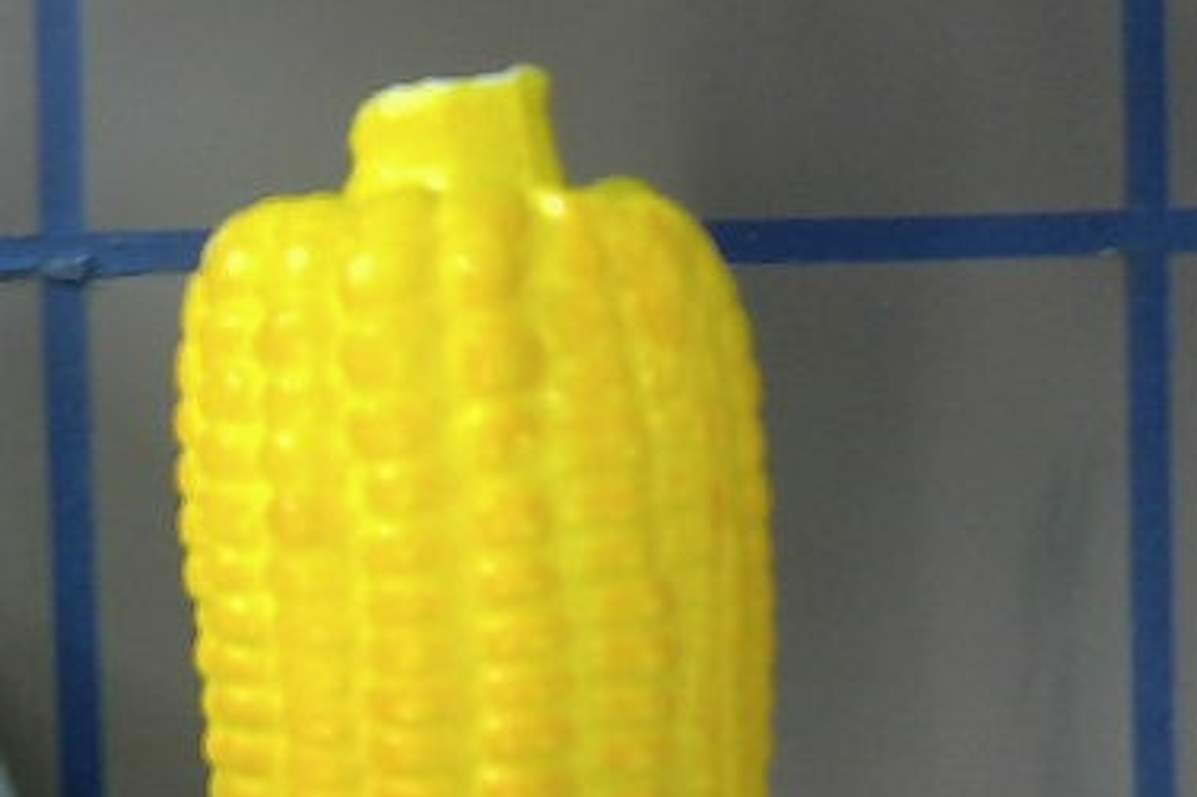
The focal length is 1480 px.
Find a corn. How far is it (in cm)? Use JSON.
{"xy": [468, 398], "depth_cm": 11.0}
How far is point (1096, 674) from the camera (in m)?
0.33
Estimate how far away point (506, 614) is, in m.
0.11
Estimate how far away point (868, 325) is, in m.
0.33
